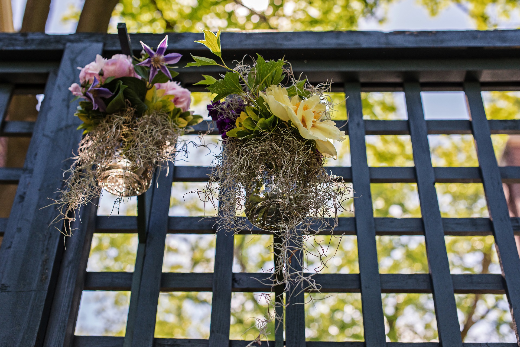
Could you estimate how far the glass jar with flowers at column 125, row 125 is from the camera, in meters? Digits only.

0.868

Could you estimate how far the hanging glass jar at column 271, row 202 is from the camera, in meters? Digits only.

0.743

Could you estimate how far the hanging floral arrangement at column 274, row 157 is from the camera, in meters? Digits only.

0.751

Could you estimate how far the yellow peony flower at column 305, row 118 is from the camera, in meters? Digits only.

0.746

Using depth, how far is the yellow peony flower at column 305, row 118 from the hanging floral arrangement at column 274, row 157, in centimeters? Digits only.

6.6

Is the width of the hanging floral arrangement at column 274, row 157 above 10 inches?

No

